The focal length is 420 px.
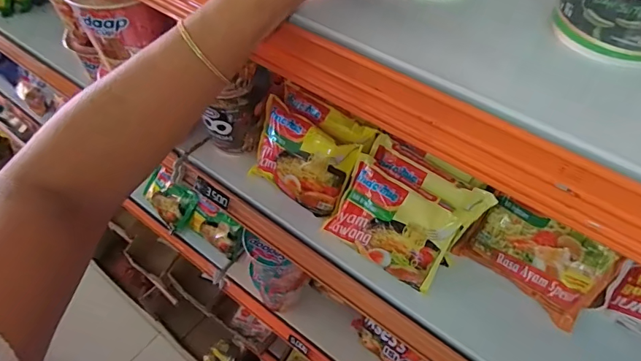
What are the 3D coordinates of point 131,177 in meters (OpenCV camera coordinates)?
(-0.129, -0.002, 0.286)

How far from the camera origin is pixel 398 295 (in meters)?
0.589

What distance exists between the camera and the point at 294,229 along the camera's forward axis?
0.563m

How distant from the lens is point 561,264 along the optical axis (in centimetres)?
43.8

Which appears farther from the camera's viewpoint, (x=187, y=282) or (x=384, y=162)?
(x=187, y=282)

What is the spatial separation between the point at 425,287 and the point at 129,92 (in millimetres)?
369

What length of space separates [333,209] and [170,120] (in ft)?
0.941

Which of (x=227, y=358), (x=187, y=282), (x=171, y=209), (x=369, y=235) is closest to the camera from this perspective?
(x=369, y=235)

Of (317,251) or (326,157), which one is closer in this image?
(326,157)

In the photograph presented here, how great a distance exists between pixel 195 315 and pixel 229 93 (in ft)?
4.496

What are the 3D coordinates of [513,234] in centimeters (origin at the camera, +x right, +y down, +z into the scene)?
(21.2, 5.9, 46.2)

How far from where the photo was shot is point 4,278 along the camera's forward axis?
0.759 feet

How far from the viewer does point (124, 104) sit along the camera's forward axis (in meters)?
0.259

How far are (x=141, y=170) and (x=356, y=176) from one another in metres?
0.264

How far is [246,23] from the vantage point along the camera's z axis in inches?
9.92

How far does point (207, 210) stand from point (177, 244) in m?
0.123

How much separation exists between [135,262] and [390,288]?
0.955 metres

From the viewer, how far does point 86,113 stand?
25.3 cm

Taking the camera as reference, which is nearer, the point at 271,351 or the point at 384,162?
the point at 384,162

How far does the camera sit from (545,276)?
0.443 meters

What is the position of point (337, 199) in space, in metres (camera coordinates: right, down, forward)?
(0.021, 0.023, 0.523)

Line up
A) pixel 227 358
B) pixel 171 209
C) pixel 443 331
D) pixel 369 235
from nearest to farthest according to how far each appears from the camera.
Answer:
pixel 369 235, pixel 443 331, pixel 171 209, pixel 227 358

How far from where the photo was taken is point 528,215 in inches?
17.98
